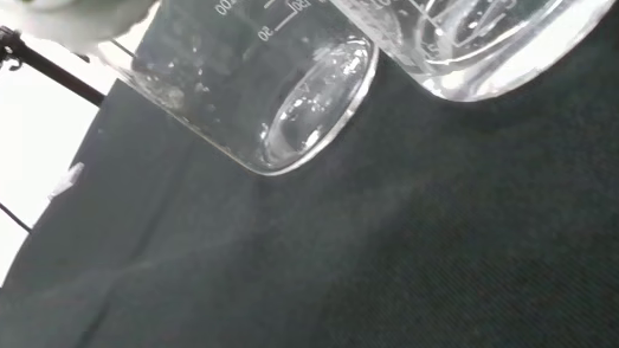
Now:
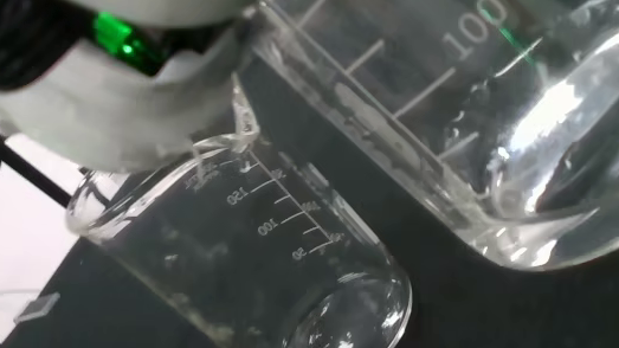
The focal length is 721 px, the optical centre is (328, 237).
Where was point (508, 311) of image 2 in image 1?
hidden
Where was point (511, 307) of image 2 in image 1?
hidden
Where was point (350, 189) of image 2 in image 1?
out of view
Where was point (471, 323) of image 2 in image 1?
hidden
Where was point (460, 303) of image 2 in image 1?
hidden
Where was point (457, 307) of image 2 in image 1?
hidden
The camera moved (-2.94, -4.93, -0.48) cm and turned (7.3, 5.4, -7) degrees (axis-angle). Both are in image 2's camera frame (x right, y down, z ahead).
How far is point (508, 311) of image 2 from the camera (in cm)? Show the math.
Same point in image 1: hidden, so can't triangulate
Depth by eye ≈ 21.5 cm
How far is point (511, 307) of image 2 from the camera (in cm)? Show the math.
Same point in image 1: hidden, so can't triangulate
Depth by eye ≈ 21.5 cm
